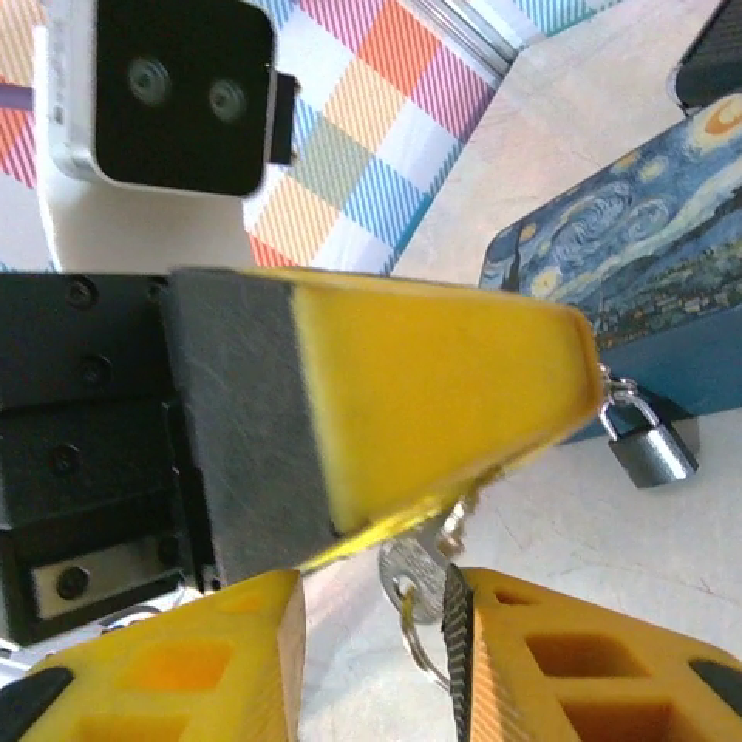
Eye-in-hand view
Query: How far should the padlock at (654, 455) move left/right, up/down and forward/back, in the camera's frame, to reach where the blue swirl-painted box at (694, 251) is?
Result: right 0.1 centimetres, up 9.1 centimetres and back 3.4 centimetres
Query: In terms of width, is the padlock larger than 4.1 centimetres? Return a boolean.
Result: false
